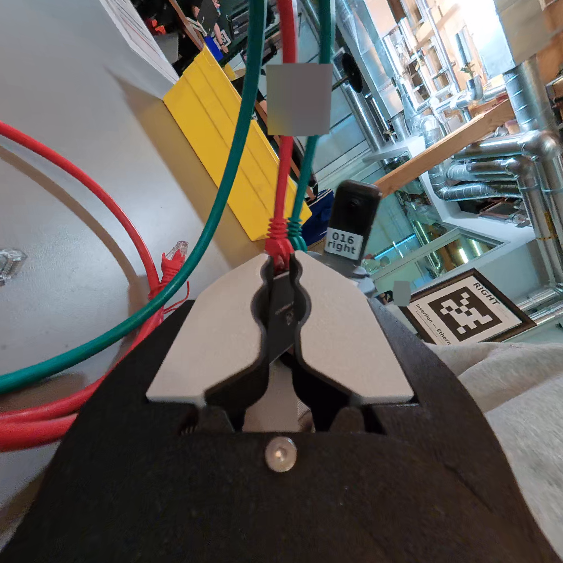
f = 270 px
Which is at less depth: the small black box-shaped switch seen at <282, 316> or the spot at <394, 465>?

The spot at <394, 465>

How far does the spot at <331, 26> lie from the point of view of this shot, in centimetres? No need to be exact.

10 centimetres

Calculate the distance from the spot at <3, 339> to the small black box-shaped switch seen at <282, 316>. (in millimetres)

112 millimetres

